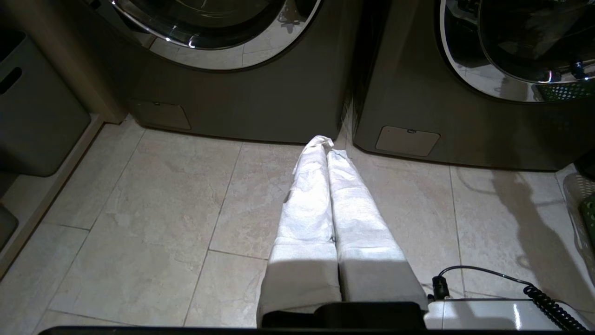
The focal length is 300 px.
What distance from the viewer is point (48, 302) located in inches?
29.57

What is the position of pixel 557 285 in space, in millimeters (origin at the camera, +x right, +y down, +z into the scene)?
(682, 298, 774)

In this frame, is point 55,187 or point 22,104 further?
point 55,187

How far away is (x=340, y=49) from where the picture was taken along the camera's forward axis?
2.264 feet

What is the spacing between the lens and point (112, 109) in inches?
38.18

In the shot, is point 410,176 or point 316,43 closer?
point 316,43

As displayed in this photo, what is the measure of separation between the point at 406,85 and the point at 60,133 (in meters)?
0.960

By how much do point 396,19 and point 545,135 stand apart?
1.814 ft

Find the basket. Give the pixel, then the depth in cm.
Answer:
(589, 211), 84.4 cm

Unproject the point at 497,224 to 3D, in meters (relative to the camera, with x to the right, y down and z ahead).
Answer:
(0.585, 0.153, 0.865)

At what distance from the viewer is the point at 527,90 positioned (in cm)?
67.4

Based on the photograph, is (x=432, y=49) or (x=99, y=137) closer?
(x=432, y=49)

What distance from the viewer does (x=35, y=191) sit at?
2.811 feet

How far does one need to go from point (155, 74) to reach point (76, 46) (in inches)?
8.10

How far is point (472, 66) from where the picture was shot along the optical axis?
64.1cm

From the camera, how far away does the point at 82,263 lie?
0.801 m

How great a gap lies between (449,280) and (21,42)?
121.0cm

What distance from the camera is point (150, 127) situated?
101.6cm
